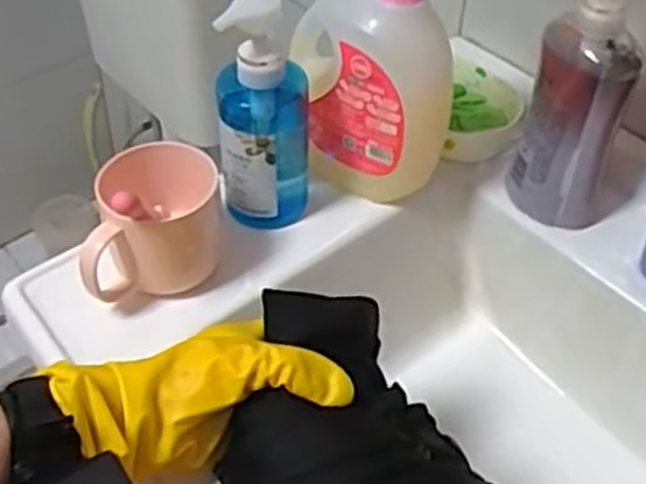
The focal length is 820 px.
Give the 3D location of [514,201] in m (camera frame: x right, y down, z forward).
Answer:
(0.165, -0.036, 0.709)

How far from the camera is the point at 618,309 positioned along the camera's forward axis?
66.3 centimetres

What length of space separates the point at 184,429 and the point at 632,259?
397mm

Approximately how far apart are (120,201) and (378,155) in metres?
0.223

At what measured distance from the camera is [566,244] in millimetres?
682

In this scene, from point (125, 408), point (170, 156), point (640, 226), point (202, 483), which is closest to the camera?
point (125, 408)

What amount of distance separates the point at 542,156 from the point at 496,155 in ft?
0.271

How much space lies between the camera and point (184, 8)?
1136 millimetres

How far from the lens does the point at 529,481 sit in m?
0.694

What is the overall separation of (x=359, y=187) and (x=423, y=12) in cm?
16.6

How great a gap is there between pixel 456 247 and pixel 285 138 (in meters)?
0.192

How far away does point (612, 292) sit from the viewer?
66.1cm

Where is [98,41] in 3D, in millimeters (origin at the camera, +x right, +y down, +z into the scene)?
(-382, -341, 1357)

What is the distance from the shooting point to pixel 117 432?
44.4cm

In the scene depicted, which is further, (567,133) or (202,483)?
(567,133)

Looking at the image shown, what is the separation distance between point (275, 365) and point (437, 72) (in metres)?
0.282

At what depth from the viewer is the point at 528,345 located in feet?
2.368

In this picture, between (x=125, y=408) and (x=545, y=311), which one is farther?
(x=545, y=311)

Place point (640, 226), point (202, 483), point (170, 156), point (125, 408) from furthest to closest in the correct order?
1. point (640, 226)
2. point (170, 156)
3. point (202, 483)
4. point (125, 408)

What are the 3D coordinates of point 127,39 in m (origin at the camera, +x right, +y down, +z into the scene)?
(-0.316, -0.328, 1.290)

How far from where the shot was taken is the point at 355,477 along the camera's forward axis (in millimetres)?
450

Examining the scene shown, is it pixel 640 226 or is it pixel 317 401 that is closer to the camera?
pixel 317 401

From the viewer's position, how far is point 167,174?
2.014 ft
